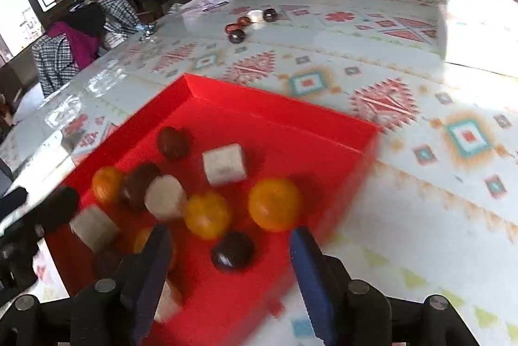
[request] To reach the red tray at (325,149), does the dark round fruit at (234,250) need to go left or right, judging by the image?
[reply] right
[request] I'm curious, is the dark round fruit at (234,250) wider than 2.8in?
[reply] no
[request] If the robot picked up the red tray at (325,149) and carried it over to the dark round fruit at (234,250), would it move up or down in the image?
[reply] down
